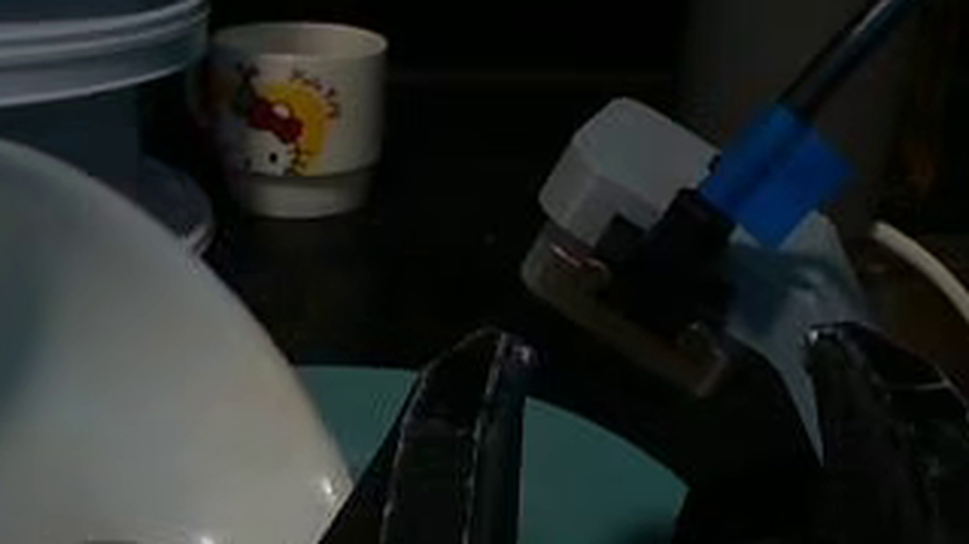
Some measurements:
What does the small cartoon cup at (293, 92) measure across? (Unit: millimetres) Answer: 81
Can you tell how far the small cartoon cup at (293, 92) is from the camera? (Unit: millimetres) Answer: 570
